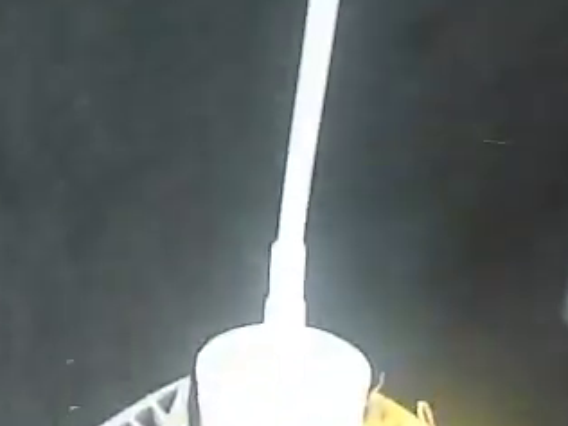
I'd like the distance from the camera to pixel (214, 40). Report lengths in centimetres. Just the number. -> 22.1
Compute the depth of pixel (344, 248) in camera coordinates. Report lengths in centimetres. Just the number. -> 21.4
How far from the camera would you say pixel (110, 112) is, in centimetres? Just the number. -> 22.5
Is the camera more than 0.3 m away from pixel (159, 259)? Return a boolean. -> False
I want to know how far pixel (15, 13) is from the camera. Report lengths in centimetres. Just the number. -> 23.2
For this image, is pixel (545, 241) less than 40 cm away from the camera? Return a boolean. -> True
